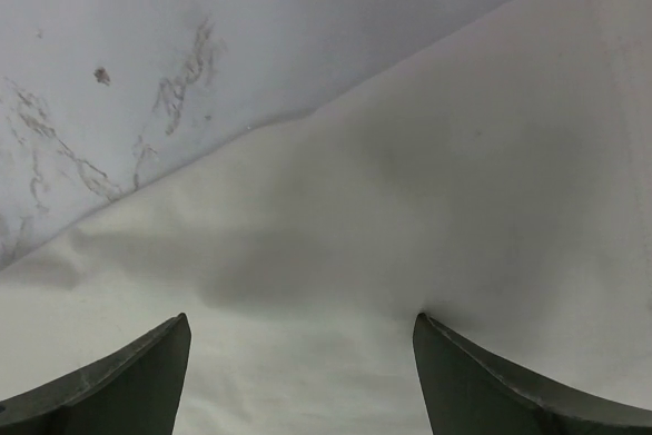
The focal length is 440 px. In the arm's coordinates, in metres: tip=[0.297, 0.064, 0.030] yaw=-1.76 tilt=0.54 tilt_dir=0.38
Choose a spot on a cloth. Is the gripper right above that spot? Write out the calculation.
Cloth: pixel (480, 188)
Going straight down, the gripper lands at: (317, 300)
Error right in the picture ~ 0.052 m
Error up in the picture ~ 0.048 m
Picture right, in the arm's axes = (cos(yaw), sin(yaw)) = (cos(-1.76), sin(-1.76)) = (-0.188, -0.982)
Picture up, in the arm's axes = (-sin(yaw), cos(yaw)) = (0.982, -0.188)
Move = error right * picture right + error up * picture up = 0.052 * (-0.188, -0.982) + 0.048 * (0.982, -0.188) = (0.037, -0.060) m
New position = tip + move = (0.297, 0.064) + (0.037, -0.060) = (0.334, 0.004) m
Distance to move = sqrt(0.037**2 + (-0.060)**2) = 0.070 m
Lined up (within 0.02 m)? 0.070 >= 0.02, so no
